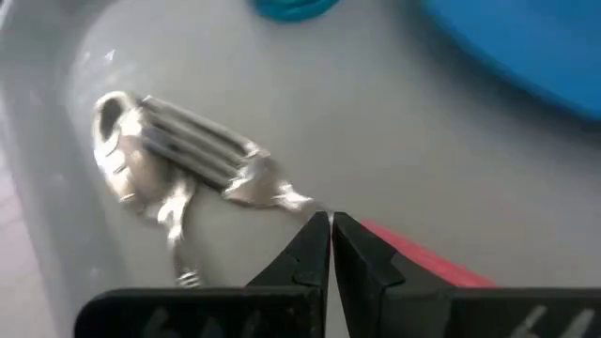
Can you see the fork? Write 1 for yes and 0 for no. 1
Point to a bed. I don't see any bed in this image.
Where in the image can you see a spoon? (141,183)
